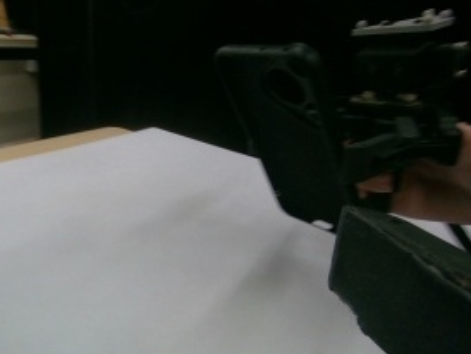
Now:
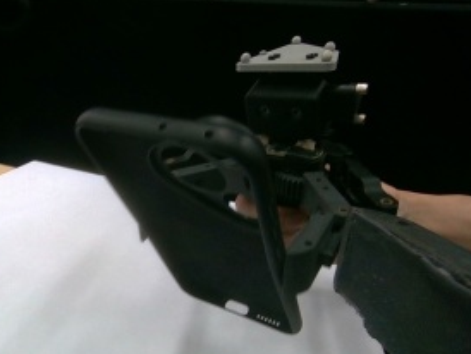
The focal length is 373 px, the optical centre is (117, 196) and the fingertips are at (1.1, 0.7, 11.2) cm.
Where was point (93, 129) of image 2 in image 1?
[226, 56]
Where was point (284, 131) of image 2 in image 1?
[386, 85]
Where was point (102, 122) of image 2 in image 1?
[231, 52]
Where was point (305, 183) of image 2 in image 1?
[395, 124]
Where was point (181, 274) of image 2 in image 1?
[279, 194]
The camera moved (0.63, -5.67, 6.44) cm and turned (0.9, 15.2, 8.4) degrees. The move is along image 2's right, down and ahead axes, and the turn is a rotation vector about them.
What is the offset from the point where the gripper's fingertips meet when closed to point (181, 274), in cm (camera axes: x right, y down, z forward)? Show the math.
In image 1: (279, 194)
Lens distortion: small
Corrected for the turn = (279, 194) rotated by (-0.9, -15.2, -8.4) degrees = (170, 185)
Shift in y = 185 - 274 = -89 px
Pixels from centre = 185 - 196 = -11 px
Depth = (focal length * move down - pixels from centre * move ahead) / shift = (373 * (-5.67) - (-11) * 6.44) / (-89) = (-2114.91 - (-70.84)) / (-89) = -2044.07 / (-89) = 23.0 cm
Right of the camera = (x - centre x) * depth / focal length = (181 - 117) * 23.0 / 373 = 3.9 cm
Down from the camera = (y - centre y) * depth / focal length = (274 - 196) * 23.0 / 373 = 4.8 cm
From the fingertips = (right, down, depth) - fingertips = (3.9, 4.8, 23.0) - (1.1, 0.7, 11.2) = (2.8, 4.1, 11.8) cm
Is that point where the fingertips would close? no
